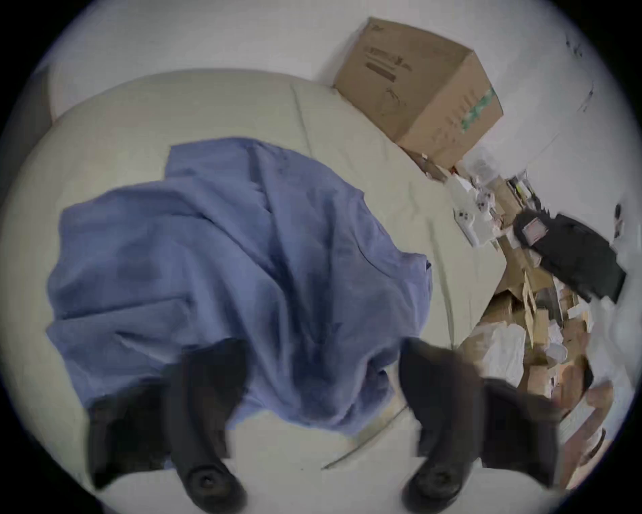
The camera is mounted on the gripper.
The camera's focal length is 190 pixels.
Between the point at (229, 107) and the point at (417, 131), the more distant from the lens is the point at (417, 131).
Looking through the camera, the point at (446, 270) is about 0.335 metres away.
The distance between the lens and the point at (412, 133) is 0.560 metres.
The distance of the point at (446, 270) from the point at (417, 131) is about 0.543 metres.
Taking depth into account, the point at (193, 116) and the point at (318, 150) are 0.282 metres apart.
The estimated depth of the point at (318, 150) from the camera is 0.347 metres.
Looking through the camera, the point at (359, 179) is about 0.350 metres away.
The distance between the lens and the point at (193, 116) is 0.267 metres.
